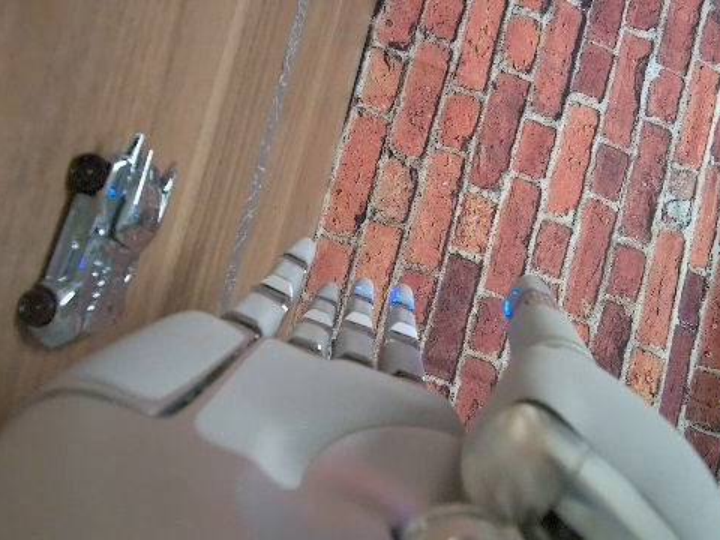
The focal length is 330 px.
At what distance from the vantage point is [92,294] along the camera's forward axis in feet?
0.419

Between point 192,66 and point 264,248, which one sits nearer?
point 192,66

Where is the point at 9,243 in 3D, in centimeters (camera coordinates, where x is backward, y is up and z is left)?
(-11.1, 0.7, 10.6)

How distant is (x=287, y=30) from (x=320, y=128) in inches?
6.13

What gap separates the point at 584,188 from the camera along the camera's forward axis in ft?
1.756

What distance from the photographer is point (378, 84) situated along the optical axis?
548mm

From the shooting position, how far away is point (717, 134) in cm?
54.9

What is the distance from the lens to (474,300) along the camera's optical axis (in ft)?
1.713

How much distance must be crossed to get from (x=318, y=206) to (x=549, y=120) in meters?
0.405

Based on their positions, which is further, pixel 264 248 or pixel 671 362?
pixel 671 362

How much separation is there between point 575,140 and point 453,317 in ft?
1.130

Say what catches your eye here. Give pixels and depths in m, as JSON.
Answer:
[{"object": "small silver toy car", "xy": [101, 239], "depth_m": 0.125}]

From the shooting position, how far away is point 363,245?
1.740 feet

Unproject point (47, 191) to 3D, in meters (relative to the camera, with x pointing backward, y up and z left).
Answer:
(-0.118, 0.023, 0.101)

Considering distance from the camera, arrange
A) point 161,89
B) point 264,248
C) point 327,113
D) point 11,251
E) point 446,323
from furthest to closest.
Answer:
point 446,323, point 327,113, point 264,248, point 161,89, point 11,251

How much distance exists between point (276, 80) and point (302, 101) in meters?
0.068

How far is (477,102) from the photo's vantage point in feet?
1.785

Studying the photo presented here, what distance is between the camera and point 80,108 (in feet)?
0.401
